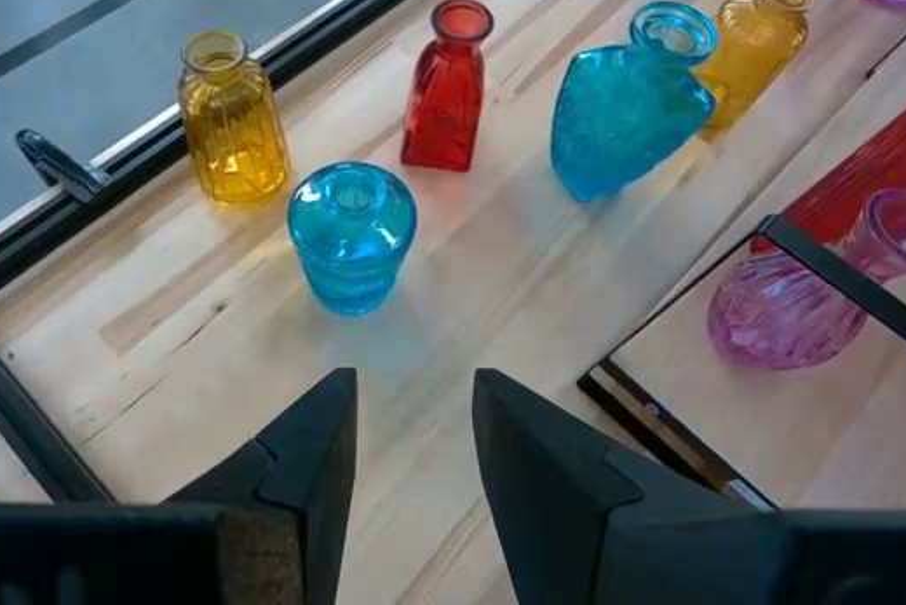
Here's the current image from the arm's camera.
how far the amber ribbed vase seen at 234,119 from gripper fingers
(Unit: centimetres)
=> Approximately 27.1 cm.
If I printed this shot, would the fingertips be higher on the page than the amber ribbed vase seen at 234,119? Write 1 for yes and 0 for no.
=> 0.
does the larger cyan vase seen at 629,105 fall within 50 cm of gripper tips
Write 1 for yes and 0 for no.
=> 1
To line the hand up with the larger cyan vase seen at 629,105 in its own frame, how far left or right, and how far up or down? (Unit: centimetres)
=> Right by 14.0 cm / up by 4.8 cm.
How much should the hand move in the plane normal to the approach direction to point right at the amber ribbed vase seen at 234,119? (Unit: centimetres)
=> Left by 9.2 cm / up by 4.0 cm.
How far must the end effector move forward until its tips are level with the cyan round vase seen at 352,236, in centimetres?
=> Approximately 18.6 cm.
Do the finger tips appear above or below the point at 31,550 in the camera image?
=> Above.
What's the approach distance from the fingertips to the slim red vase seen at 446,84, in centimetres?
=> Approximately 28.3 cm.
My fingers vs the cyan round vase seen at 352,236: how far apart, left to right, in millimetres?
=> Left by 20 mm.
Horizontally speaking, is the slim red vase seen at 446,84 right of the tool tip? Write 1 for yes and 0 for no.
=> 1
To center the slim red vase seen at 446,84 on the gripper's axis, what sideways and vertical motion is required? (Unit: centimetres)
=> Right by 3.7 cm / up by 5.9 cm.
